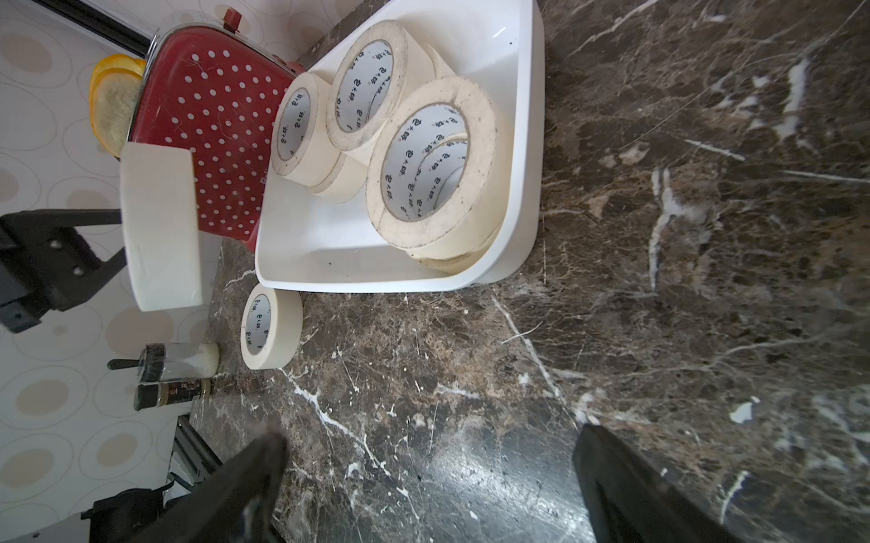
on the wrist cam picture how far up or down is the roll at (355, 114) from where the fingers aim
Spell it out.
up by eight centimetres
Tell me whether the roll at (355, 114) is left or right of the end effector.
left
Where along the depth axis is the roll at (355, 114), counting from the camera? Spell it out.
thirty-two centimetres
